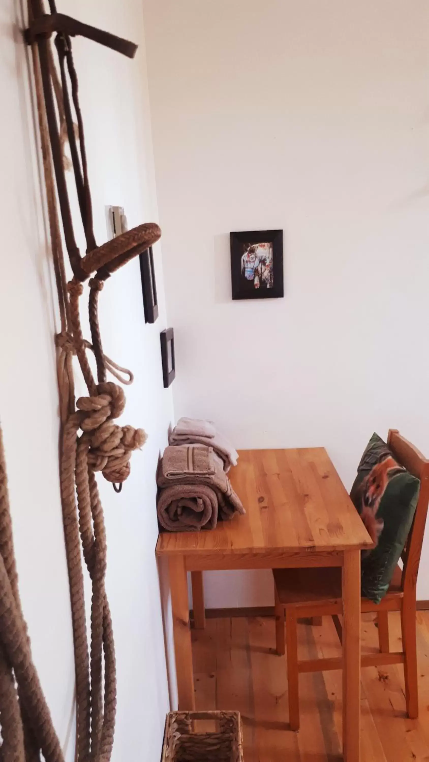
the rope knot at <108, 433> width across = 0.09 m
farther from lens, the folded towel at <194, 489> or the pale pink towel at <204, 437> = The pale pink towel
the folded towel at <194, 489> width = 0.22 m
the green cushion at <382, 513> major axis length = 0.43 m
